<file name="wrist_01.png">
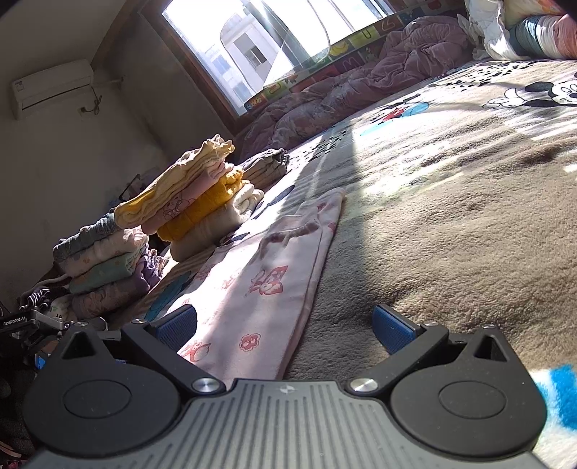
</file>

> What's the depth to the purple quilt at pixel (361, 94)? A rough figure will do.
1.12 m
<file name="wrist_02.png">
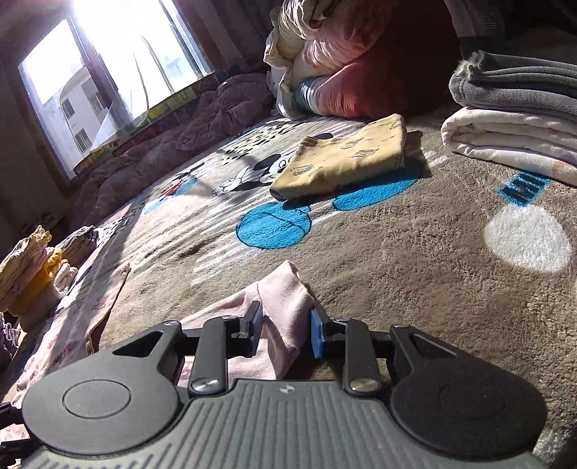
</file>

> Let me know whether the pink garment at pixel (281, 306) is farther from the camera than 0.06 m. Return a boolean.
True
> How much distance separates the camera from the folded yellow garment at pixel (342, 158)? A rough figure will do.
0.29 m
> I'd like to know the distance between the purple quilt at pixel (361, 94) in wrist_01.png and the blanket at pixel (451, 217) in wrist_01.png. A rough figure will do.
1.21 m
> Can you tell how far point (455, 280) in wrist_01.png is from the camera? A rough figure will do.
0.12 m
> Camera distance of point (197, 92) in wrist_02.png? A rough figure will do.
1.45 m
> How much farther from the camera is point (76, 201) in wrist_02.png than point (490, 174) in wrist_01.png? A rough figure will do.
1.26 m
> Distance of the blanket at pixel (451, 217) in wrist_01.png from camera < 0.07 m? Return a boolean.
False
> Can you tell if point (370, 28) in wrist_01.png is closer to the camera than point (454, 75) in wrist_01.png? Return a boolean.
False
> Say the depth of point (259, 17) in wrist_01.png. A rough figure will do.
1.35 m
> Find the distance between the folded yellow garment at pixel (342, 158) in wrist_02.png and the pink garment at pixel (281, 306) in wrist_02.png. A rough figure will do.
0.21 m
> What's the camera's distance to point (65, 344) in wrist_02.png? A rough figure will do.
0.27 m
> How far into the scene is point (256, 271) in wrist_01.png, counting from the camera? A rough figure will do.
0.25 m
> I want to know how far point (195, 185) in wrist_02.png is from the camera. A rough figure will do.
0.65 m
